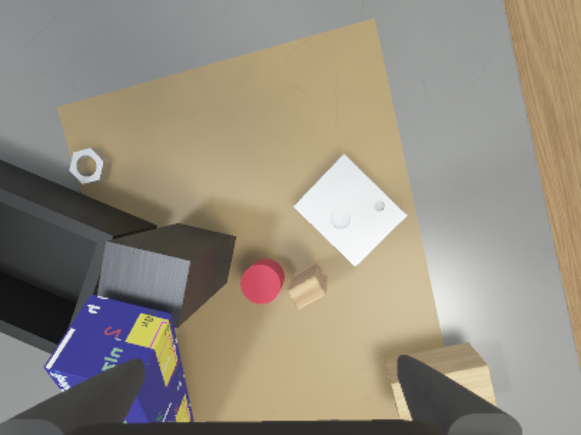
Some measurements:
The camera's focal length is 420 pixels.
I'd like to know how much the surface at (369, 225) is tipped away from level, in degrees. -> 0
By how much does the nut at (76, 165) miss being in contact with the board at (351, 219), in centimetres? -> 15.4
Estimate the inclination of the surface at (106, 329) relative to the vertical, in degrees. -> 40
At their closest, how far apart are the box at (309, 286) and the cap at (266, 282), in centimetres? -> 0.9
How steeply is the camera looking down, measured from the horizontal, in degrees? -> 83
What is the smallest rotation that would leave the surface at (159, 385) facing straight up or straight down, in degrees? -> 90
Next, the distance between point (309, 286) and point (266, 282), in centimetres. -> 4.8
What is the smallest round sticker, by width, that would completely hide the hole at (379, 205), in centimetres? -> 0.8
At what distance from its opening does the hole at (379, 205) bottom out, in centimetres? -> 0.6
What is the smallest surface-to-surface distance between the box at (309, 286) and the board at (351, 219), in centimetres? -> 1.8
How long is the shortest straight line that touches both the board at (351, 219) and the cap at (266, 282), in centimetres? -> 4.3
